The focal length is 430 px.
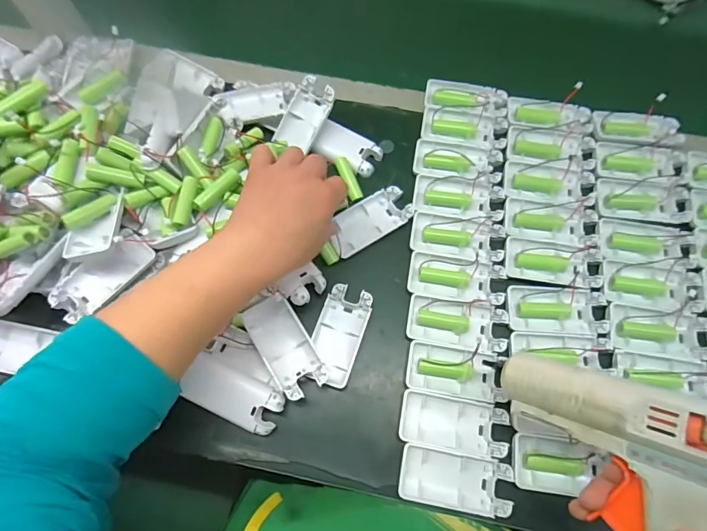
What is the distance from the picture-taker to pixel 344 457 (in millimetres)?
381

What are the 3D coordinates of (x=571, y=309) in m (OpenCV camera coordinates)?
(0.212, 0.043, 0.420)

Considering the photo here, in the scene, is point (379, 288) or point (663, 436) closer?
point (663, 436)

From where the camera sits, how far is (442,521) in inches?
11.48

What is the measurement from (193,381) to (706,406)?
1.222 ft

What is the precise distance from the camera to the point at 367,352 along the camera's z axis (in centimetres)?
41.5

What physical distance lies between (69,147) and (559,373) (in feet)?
1.513

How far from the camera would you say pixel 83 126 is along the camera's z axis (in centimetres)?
40.3

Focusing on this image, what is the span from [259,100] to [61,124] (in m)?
0.198

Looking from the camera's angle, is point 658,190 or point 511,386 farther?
point 658,190

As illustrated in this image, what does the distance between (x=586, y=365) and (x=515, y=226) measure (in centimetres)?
15.3

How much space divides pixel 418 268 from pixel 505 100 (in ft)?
0.787

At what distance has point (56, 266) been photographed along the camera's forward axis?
0.399m

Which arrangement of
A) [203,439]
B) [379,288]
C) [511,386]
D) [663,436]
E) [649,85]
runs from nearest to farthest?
1. [663,436]
2. [511,386]
3. [203,439]
4. [379,288]
5. [649,85]

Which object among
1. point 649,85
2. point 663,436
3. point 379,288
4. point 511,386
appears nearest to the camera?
point 663,436

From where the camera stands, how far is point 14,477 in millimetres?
226

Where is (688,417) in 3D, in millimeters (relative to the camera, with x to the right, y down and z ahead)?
(201, 91, 259)

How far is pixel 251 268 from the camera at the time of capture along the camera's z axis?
0.314m

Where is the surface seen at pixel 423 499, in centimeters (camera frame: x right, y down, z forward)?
(6.0, 20.2, 36.7)

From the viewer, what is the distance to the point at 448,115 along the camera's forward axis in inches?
19.64

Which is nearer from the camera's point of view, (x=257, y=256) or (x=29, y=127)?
(x=257, y=256)

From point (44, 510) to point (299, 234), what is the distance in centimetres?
22.8

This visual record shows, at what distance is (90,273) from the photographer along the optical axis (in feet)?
1.307
